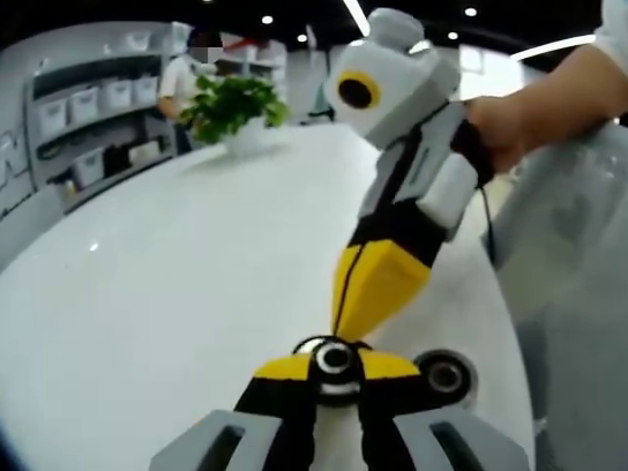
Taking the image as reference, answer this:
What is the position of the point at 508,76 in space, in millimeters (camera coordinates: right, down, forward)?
(3697, -3157, 2854)

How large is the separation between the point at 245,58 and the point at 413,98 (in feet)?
11.98

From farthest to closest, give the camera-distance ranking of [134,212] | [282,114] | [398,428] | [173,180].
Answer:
1. [282,114]
2. [173,180]
3. [134,212]
4. [398,428]

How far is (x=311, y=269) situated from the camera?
225mm

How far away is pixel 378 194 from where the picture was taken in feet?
0.48

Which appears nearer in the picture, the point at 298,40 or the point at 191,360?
the point at 191,360

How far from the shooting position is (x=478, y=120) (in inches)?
4.76

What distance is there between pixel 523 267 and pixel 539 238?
0.03 meters

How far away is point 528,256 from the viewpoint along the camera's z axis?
175mm

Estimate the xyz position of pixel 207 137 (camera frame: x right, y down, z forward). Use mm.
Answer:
(-349, -315, 699)

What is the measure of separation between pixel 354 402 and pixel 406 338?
2.29 inches

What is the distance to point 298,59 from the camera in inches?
161.72

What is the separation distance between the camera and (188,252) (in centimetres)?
27.0

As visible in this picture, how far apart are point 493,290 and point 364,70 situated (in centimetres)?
20.0

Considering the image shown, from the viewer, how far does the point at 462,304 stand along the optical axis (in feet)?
0.54

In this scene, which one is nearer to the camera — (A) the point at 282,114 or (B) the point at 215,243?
(B) the point at 215,243

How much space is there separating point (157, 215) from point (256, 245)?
0.27m

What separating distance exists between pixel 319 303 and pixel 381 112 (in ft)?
0.47

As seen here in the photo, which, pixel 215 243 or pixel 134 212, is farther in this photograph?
pixel 134 212

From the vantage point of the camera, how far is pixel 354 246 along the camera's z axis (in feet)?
0.43

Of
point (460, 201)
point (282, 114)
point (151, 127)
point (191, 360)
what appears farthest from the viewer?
point (151, 127)

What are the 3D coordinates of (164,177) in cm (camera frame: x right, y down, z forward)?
(-51.5, -20.0, 71.4)

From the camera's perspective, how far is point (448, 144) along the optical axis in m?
0.10
